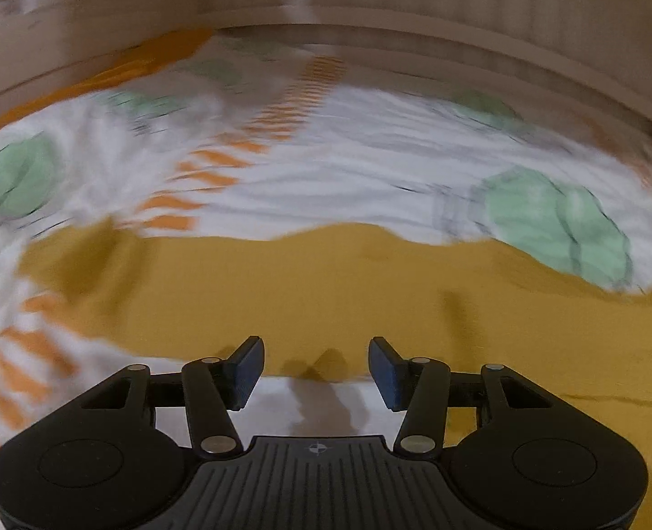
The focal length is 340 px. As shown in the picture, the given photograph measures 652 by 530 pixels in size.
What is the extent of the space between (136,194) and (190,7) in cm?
98.5

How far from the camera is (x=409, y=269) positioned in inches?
9.71

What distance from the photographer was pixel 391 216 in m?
0.321

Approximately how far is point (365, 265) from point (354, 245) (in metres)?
0.022

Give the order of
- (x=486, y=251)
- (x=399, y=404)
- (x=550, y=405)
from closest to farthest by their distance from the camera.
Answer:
(x=550, y=405), (x=399, y=404), (x=486, y=251)

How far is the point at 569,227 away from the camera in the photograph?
34.1 centimetres

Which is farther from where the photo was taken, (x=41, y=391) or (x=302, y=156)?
(x=302, y=156)

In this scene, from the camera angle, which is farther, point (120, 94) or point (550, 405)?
point (120, 94)

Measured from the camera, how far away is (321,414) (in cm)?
16.2

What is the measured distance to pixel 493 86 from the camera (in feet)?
2.863

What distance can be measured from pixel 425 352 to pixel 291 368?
0.079m

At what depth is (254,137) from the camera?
45.0cm

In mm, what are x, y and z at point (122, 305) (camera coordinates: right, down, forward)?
(-140, 28, 200)

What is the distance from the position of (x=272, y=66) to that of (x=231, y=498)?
0.907 metres

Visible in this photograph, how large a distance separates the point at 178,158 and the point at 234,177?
10.2 centimetres

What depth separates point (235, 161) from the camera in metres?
0.386

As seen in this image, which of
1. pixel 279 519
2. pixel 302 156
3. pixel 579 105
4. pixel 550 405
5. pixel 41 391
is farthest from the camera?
pixel 579 105

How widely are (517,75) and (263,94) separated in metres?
0.864

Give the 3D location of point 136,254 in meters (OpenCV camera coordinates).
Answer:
(-0.149, -0.009, 0.236)

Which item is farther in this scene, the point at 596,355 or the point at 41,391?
the point at 596,355

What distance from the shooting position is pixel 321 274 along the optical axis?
234 millimetres

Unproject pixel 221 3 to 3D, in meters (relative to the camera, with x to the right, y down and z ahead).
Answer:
(-0.360, -0.928, 0.886)

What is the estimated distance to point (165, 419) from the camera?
14.7 centimetres
